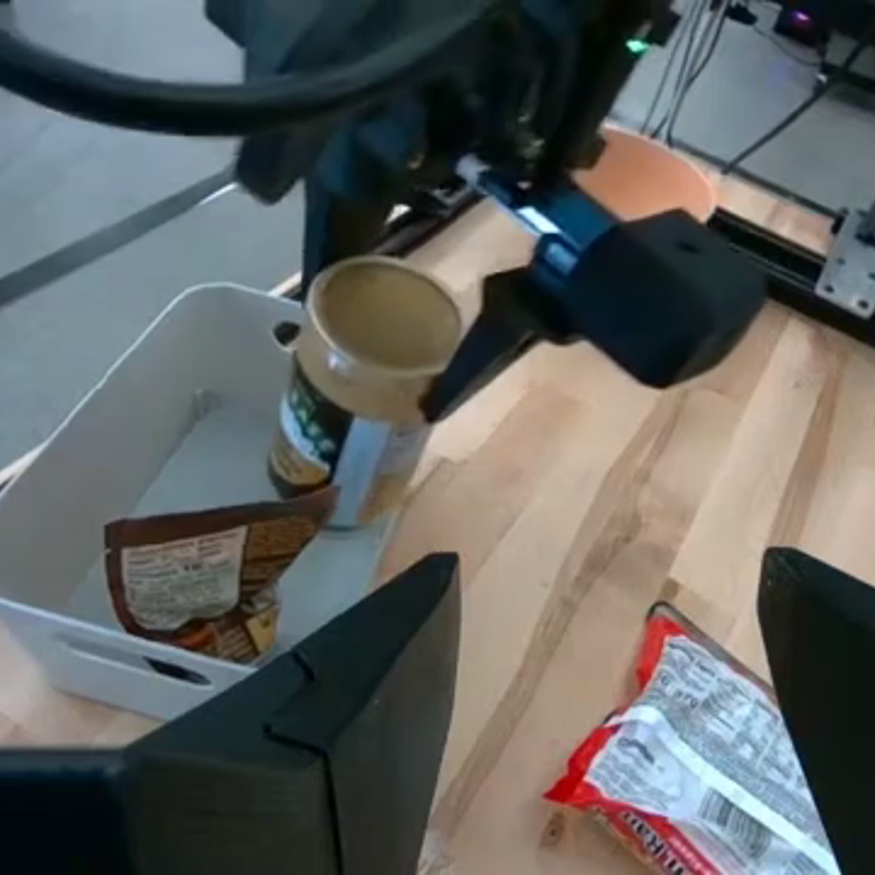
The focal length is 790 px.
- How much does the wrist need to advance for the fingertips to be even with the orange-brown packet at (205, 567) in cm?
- roughly 15.2 centimetres
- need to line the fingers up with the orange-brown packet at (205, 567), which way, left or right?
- left
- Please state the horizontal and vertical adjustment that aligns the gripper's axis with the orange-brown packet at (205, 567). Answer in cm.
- left 13.1 centimetres / down 8.2 centimetres
